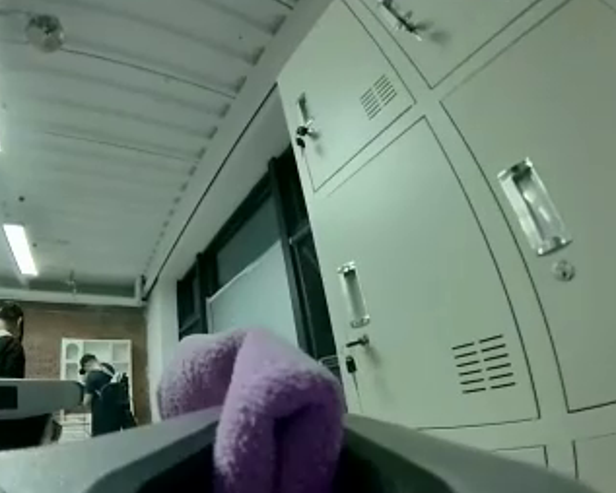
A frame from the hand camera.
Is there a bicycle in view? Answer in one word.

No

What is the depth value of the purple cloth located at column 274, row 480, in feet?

0.2 feet

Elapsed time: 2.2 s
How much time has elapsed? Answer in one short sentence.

The elapsed time is 2.2 s.

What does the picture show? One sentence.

A gripper holds a fuzzy purple cloth in a room with metal lockers on the right and two people in the background on the left.

